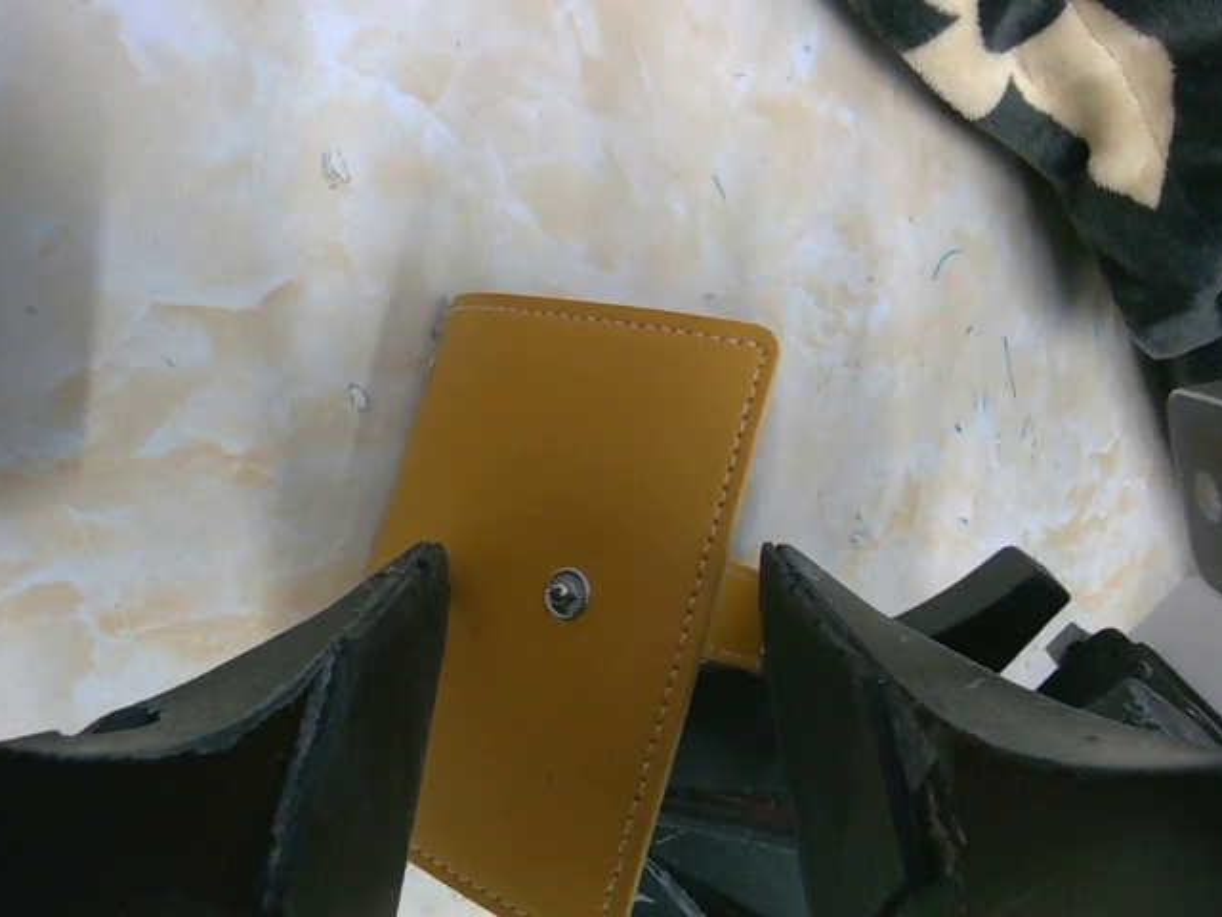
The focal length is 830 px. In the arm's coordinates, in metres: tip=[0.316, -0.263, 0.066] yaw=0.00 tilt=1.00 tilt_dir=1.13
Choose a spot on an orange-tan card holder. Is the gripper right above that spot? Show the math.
Orange-tan card holder: at (598, 421)
Spot straight below the gripper: (601, 565)
Gap right in the picture ≈ 0.001 m
Gap up in the picture ≈ 0.026 m
Picture right, in the arm's axes = (cos(yaw), sin(yaw)) = (cos(0.00), sin(0.00)) = (1.000, 0.000)
Picture up, in the arm's axes = (-sin(yaw), cos(yaw)) = (0.000, 1.000)
Move = gap right × picture right + gap up × picture up = 0.001 × (1.000, 0.000) + 0.026 × (0.000, 1.000) = (0.001, 0.026) m
Goal = tip + move = (0.316, -0.263) + (0.001, 0.026) = (0.317, -0.237) m
Distance to move = √(0.001² + 0.026²) = 0.026 m
Lined up (within 0.02 m)? 0.026 ≥ 0.02, so no
